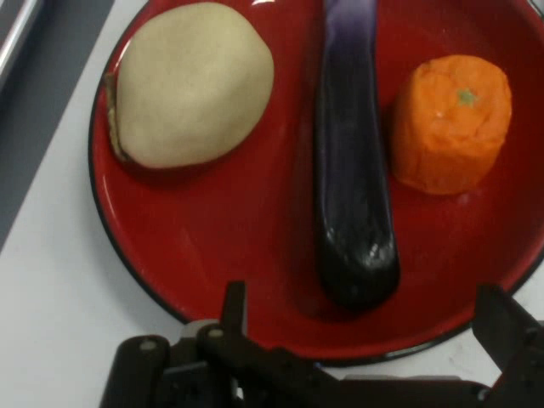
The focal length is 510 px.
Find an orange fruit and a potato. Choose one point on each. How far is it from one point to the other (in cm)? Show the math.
Orange fruit: at (452, 123), depth ≈ 22.6 cm
Potato: at (193, 86), depth ≈ 23.8 cm
Difference in the image plane ≈ 11.7 cm
Depth difference = 23.8 - 22.6 = 1.2 cm
Straight-line distance = √(difference in the image plane² + depth difference²) = √(11.7² + 1.2²) = 11.8 cm
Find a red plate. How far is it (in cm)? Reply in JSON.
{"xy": [229, 221], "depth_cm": 28.1}
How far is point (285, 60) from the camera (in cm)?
30.6
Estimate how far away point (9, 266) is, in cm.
29.1
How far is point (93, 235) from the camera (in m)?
0.291
